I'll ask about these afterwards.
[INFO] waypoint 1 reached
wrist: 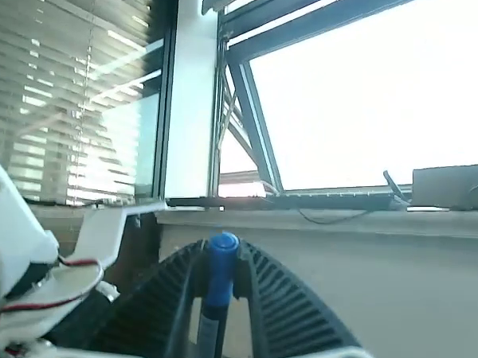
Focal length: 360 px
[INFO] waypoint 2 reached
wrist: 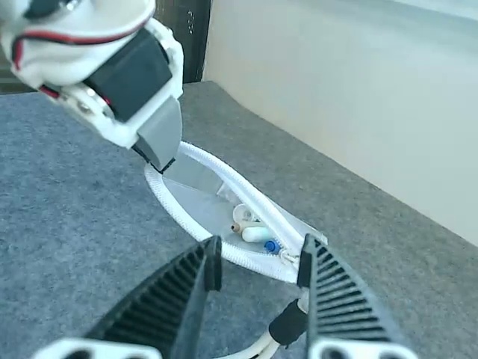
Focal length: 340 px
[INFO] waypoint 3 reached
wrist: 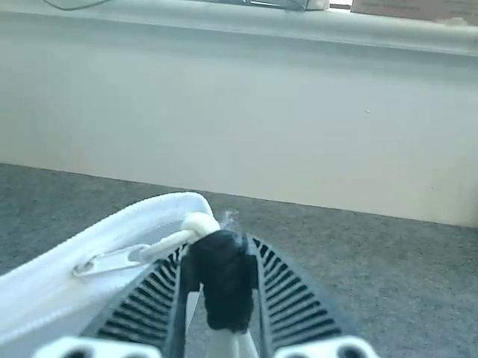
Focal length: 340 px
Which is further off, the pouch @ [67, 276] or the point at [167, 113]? The point at [167, 113] is deeper.
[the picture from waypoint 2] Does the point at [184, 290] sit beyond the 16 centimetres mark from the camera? no
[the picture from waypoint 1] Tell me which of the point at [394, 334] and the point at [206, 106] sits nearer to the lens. The point at [394, 334] sits closer.
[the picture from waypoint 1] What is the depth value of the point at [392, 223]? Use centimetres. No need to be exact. It's about 42 centimetres away.
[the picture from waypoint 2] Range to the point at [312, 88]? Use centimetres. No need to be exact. Maybe 54 centimetres.
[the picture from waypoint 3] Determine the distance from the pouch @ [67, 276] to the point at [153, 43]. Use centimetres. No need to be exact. Just about 44 centimetres.
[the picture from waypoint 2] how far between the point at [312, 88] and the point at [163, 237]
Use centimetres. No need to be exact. The distance is about 35 centimetres.
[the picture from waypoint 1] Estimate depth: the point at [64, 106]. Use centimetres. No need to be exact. Depth: 64 centimetres.
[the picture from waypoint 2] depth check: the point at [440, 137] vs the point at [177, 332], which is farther It's the point at [440, 137].
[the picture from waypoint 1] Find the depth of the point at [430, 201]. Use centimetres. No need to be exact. That's 45 centimetres.
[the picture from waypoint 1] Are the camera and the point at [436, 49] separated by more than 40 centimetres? yes
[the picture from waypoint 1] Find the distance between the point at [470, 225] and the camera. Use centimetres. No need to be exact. Depth: 38 centimetres.
